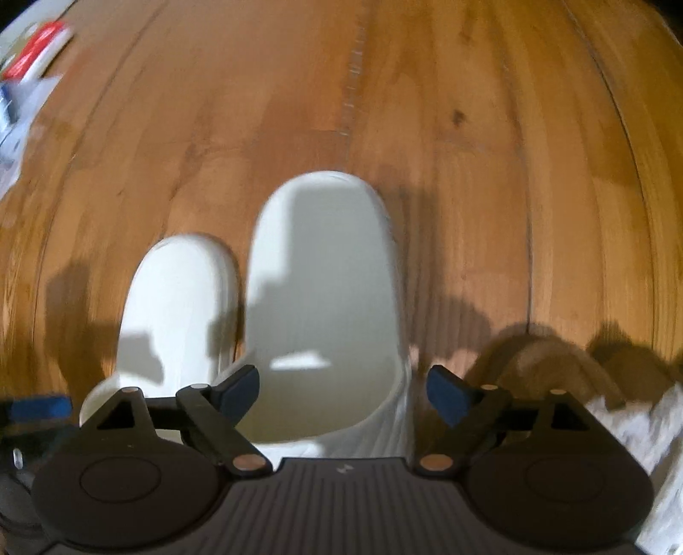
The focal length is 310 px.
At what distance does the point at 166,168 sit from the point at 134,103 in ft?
0.580

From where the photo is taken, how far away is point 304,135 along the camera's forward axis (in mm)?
276

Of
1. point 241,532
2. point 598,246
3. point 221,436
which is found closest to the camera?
point 241,532

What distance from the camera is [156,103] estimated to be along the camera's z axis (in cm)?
30.9

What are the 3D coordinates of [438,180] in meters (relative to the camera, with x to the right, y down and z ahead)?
(0.081, -0.099, 0.258)

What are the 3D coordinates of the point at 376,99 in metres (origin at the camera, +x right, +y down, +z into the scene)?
(0.031, -0.197, 0.276)

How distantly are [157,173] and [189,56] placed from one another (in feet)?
0.693

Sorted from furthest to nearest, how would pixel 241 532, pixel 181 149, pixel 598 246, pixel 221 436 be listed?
1. pixel 181 149
2. pixel 598 246
3. pixel 221 436
4. pixel 241 532

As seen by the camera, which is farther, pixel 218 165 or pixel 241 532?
pixel 218 165

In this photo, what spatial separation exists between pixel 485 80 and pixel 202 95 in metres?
0.334

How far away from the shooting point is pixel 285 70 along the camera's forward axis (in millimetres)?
293

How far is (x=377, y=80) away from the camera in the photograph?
0.280 m

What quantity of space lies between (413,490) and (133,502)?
0.161 ft

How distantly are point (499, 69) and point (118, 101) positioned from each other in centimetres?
54.1

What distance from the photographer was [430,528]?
3.8 centimetres

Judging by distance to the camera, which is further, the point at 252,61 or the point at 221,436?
the point at 252,61

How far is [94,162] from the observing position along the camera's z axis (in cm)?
30.9

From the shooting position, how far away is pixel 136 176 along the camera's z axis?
0.293m

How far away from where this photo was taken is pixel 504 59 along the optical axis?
0.908 ft

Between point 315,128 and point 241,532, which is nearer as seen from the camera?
point 241,532

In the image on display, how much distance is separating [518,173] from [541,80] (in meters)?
0.171

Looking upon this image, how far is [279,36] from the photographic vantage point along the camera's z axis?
0.306 meters

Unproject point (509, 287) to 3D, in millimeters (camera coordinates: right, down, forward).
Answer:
(136, -5, 240)
